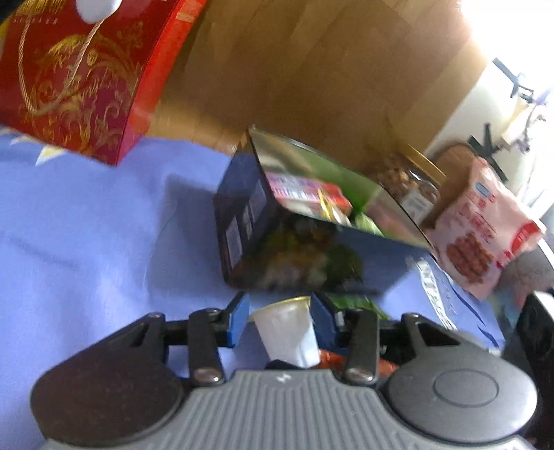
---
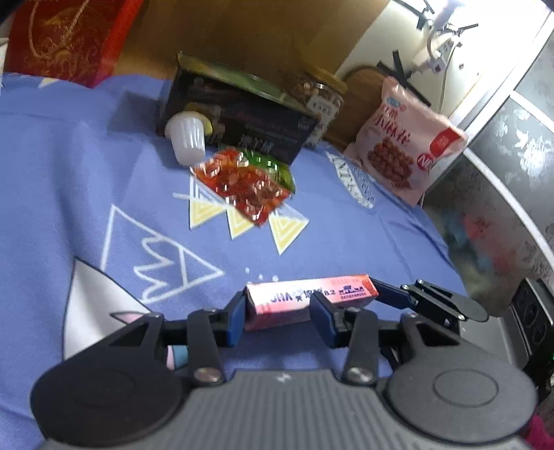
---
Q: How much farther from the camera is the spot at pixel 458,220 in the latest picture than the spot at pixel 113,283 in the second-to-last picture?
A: 19.7 inches
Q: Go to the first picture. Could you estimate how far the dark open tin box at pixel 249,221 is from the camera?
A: about 6.7 inches
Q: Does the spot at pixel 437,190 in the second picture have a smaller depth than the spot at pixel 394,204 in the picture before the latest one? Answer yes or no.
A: no
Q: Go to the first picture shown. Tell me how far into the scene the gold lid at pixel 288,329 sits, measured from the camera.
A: about 5.7 inches
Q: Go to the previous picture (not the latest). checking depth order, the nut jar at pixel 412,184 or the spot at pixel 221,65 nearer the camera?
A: the spot at pixel 221,65
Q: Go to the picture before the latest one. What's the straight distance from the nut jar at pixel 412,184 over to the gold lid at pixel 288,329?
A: about 11.4 inches
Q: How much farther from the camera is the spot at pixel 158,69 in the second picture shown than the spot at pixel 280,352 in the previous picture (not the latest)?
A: 8.7 inches
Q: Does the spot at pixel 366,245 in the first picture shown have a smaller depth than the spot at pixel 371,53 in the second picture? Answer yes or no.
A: yes
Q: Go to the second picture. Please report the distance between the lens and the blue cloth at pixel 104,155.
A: about 7.3 inches
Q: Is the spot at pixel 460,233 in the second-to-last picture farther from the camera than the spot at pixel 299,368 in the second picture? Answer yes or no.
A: yes
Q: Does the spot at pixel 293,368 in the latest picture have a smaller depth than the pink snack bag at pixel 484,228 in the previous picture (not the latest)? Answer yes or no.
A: yes
